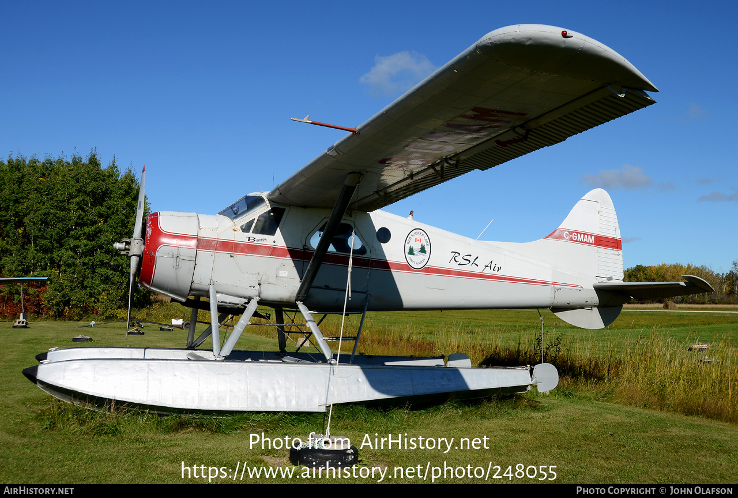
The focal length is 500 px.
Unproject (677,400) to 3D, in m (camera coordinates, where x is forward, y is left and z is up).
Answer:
(8.37, -5.16, -2.53)

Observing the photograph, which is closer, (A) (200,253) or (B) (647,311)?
(A) (200,253)

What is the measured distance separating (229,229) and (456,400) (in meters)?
4.36

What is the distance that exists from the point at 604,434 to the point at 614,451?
0.87 metres

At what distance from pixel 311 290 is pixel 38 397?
159 inches

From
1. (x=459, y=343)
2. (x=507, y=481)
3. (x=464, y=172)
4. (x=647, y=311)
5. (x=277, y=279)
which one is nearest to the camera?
(x=507, y=481)

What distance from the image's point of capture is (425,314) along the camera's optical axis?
51.7 metres

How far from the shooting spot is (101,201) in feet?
95.8

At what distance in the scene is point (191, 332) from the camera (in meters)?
8.72

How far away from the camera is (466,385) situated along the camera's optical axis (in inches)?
297

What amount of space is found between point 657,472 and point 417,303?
445 centimetres

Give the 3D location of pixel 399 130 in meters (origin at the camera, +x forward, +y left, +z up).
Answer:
(5.54, -0.34, 1.31)

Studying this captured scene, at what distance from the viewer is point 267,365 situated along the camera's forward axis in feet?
21.8

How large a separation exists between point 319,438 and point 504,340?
1637 cm

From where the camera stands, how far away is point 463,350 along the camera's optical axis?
13.6 metres

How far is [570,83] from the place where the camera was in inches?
167

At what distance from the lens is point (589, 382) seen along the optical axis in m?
10.3

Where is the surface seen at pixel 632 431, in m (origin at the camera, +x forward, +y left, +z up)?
(6.63, -3.49, -2.42)

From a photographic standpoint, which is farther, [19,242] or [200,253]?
[19,242]

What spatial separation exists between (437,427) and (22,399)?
562 centimetres

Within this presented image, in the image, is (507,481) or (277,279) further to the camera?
(277,279)

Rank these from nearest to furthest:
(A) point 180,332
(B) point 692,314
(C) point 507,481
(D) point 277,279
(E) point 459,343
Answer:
(C) point 507,481, (D) point 277,279, (E) point 459,343, (A) point 180,332, (B) point 692,314

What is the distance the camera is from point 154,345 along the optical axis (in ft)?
43.0
